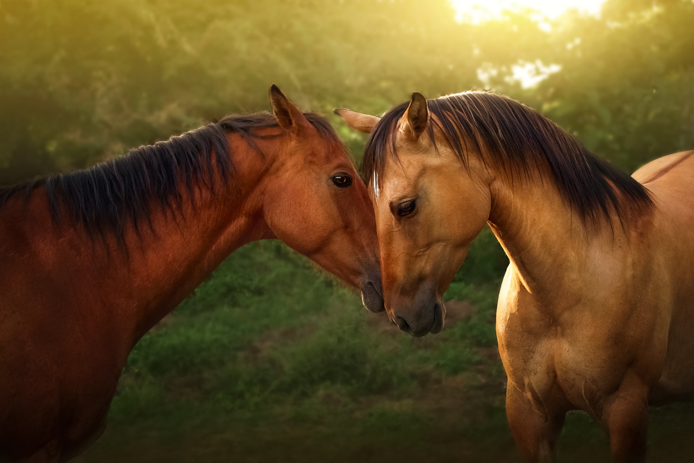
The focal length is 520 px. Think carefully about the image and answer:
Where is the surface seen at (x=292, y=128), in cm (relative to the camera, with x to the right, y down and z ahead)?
(-30, -57, 290)

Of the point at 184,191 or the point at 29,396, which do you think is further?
the point at 184,191

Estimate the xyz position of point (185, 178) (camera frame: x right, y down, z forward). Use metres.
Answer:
(-0.87, -0.28, 2.82)

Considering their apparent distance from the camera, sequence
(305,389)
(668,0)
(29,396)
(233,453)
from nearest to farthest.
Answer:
(29,396)
(233,453)
(305,389)
(668,0)

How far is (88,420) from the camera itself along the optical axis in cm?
254

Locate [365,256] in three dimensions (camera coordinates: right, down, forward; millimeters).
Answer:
(106, 139, 2955)

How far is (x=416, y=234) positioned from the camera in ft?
8.08

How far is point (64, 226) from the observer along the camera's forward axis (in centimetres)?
266

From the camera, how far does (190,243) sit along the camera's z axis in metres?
2.81

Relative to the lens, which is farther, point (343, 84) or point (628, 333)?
point (343, 84)

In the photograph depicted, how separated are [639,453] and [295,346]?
4.08 m

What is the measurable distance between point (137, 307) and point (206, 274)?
1.31 ft

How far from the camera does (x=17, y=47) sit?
648 cm

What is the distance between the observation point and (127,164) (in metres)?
2.82

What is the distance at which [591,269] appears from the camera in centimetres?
262

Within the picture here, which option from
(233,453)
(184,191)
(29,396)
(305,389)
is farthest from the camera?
(305,389)

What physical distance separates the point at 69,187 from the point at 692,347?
356 cm

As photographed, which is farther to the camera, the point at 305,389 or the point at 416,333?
the point at 305,389

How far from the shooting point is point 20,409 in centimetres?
235

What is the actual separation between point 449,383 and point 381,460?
1.51 m

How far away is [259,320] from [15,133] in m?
3.83

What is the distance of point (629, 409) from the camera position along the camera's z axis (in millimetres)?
2611

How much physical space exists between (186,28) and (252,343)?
14.2 feet
